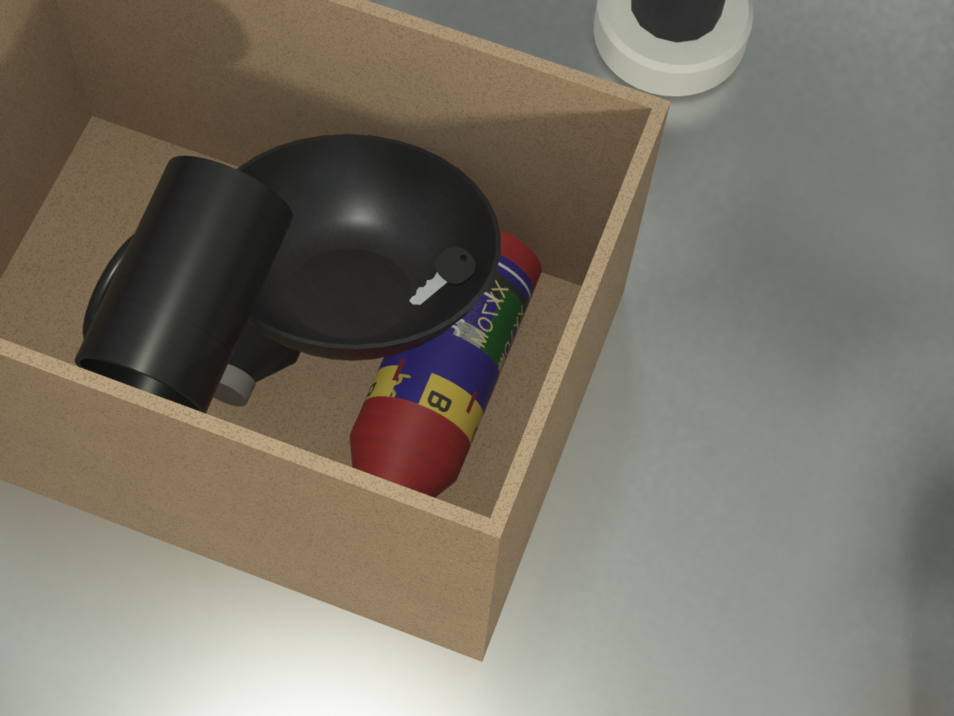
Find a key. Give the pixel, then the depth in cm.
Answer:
[447, 274], 96.1 cm

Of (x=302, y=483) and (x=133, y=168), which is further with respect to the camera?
(x=133, y=168)

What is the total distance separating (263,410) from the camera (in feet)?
3.464

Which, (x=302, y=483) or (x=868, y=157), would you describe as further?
(x=868, y=157)

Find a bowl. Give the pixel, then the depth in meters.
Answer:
(368,245), 1.009 meters

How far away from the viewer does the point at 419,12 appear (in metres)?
1.189

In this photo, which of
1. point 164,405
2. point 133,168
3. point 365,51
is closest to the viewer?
point 164,405

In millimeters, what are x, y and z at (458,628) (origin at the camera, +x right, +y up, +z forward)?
(-10, -151, 955)

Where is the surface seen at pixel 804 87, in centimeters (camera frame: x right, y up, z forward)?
(22.5, 18.5, 117.4)

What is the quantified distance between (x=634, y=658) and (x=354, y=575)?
0.590 ft

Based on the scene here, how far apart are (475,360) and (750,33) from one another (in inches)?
13.76

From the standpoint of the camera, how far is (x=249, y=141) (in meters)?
1.093

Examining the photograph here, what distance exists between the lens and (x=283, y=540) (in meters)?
0.929

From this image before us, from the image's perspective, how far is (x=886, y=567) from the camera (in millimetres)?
1030

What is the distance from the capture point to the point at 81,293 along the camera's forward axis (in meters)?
1.085

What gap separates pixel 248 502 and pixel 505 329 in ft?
0.698

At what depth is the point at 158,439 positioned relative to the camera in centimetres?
85.4

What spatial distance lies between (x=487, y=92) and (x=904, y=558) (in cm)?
37.8

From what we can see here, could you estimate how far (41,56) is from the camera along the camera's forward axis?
1.034m
